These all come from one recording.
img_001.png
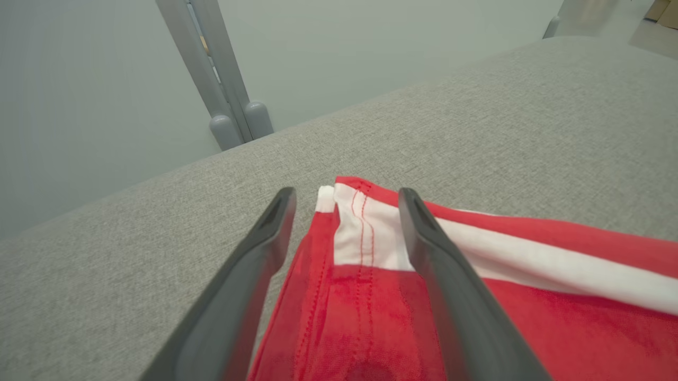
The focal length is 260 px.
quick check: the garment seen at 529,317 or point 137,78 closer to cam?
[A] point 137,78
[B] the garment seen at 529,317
[B] the garment seen at 529,317

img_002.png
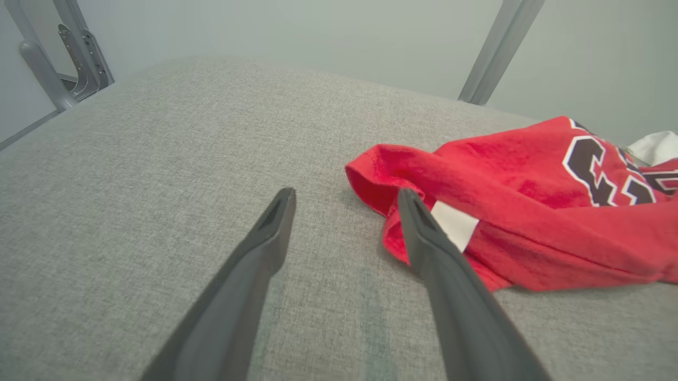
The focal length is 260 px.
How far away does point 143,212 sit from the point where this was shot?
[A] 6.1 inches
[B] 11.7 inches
[A] 6.1 inches

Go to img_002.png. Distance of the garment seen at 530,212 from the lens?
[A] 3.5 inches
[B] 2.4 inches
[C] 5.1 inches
[C] 5.1 inches

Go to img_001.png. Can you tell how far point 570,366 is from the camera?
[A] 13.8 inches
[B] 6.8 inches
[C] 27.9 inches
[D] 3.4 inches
[D] 3.4 inches

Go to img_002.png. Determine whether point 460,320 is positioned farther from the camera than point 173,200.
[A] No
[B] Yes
[A] No

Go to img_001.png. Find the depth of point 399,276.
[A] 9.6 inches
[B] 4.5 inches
[B] 4.5 inches

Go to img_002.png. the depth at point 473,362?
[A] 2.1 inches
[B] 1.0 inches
[A] 2.1 inches

